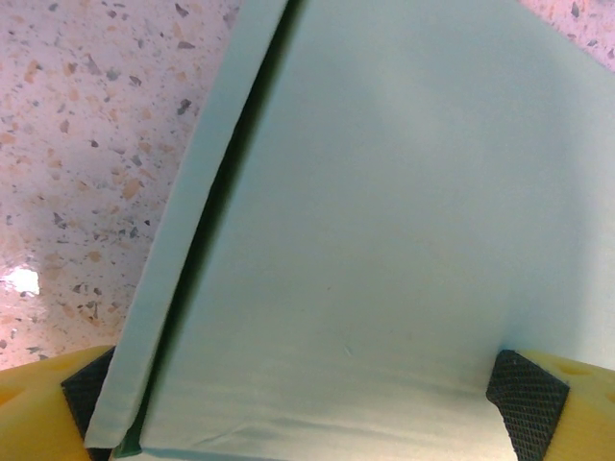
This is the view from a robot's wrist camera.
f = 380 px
Operator: camera to the spot at (128, 84) distance pls
[cm]
Robot: 9 centimeters
Operator: Is the spot at (116, 84) more than 4 centimeters from where the picture was taken? True or false?
Robot: true
Operator: How far is the spot at (436, 251) from me, looking through this camera (cm)?
Robot: 9 centimeters
